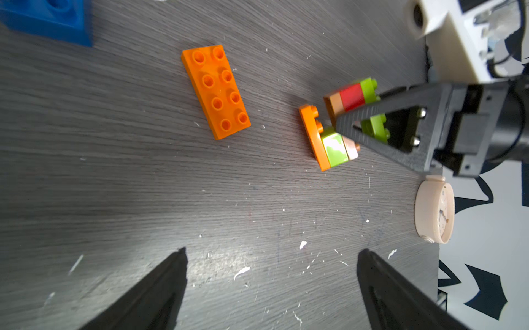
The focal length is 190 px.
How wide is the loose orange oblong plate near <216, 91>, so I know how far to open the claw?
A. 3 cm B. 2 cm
A

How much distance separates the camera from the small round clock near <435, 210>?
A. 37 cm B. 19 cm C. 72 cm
A

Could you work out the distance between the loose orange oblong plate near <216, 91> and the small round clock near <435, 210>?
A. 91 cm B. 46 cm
B

